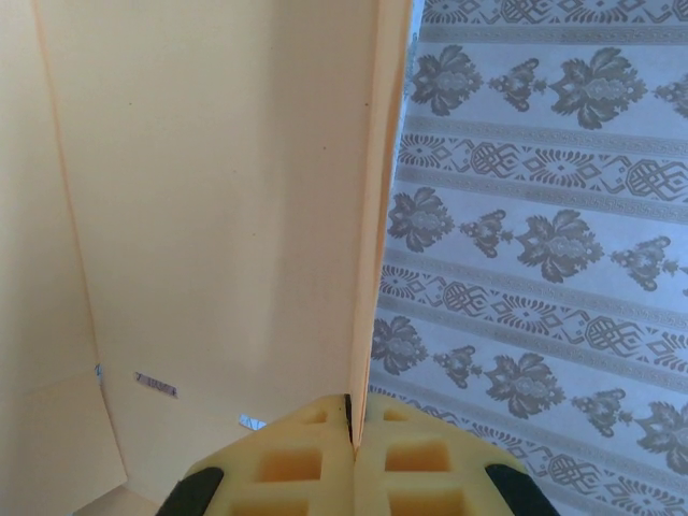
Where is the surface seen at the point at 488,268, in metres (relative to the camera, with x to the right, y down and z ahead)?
(0.141, 0.010, 0.419)

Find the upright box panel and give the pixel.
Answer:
[215, 215]

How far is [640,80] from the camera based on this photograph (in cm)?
35.2

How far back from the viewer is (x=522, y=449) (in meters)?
0.42

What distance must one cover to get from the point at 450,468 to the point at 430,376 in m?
0.40

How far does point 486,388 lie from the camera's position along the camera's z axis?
0.43m

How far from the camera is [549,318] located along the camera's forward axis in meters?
0.40

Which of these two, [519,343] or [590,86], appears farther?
[519,343]

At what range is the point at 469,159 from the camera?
1.368 ft

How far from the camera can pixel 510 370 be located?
41.8 centimetres

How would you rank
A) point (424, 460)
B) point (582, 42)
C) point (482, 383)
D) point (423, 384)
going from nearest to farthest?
point (424, 460) → point (582, 42) → point (482, 383) → point (423, 384)

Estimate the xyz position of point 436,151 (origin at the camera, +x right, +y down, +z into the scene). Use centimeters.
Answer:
(9.2, -10.9, 43.0)

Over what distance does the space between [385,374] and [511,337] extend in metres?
0.14

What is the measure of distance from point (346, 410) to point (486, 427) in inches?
16.03

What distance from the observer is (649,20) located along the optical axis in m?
0.35

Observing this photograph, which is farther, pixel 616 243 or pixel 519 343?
pixel 519 343

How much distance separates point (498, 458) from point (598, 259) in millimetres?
374

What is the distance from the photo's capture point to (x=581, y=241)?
0.38 metres
